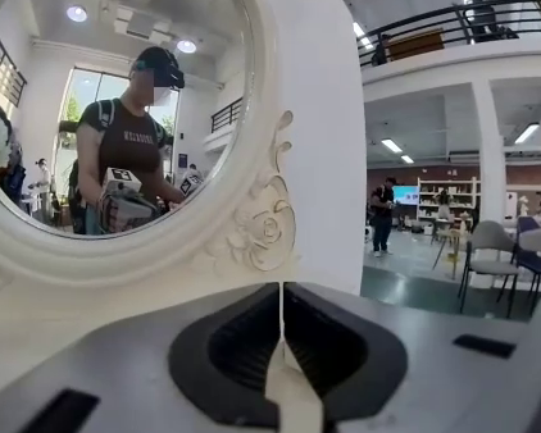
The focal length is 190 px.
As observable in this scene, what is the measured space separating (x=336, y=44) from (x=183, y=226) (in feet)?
2.78

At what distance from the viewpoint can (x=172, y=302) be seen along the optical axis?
246 mm

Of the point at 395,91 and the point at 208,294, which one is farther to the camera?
the point at 395,91

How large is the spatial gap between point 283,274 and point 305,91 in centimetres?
45.3

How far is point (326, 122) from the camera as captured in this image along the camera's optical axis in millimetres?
525

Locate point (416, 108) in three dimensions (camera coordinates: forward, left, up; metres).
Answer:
(2.299, -2.343, 1.659)

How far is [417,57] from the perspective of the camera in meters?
1.55

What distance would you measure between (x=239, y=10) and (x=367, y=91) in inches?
111.87

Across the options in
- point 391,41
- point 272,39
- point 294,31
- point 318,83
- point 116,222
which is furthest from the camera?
point 391,41

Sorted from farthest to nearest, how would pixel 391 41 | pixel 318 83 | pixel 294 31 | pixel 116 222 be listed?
pixel 391 41 > pixel 318 83 > pixel 294 31 > pixel 116 222

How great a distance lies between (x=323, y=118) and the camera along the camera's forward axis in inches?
20.20

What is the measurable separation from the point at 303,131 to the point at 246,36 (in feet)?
0.83

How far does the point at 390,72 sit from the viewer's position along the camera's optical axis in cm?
187.7

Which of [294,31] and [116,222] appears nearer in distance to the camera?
[116,222]

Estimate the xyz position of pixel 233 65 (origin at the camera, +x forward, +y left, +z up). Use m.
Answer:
(0.276, 0.068, 0.265)

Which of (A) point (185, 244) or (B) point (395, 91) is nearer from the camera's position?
(A) point (185, 244)

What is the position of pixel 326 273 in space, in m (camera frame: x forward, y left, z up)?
(0.594, -0.173, -0.183)

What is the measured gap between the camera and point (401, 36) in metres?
1.73

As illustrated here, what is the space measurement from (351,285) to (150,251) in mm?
789

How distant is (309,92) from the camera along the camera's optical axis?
1.470 feet

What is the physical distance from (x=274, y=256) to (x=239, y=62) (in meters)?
0.37

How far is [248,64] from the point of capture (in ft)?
0.93

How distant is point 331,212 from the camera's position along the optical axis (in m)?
0.58
